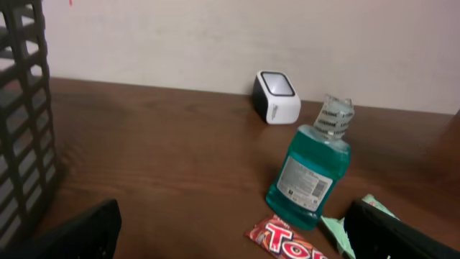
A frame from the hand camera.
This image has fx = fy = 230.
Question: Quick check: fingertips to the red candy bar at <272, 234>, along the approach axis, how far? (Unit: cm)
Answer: About 12.6cm along the axis.

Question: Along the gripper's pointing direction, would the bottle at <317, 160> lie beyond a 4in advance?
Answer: Yes

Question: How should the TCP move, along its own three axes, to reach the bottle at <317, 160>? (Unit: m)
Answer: It's 0.098m right, 0.075m down and 0.152m forward.

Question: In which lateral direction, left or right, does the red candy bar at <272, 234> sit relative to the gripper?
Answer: It's right for the red candy bar at <272, 234>.

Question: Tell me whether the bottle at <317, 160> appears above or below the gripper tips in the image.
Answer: The bottle at <317, 160> appears above the gripper tips in the image.

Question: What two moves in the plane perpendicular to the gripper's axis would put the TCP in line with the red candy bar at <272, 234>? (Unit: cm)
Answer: You'd move 4.9cm right and 16.4cm down.

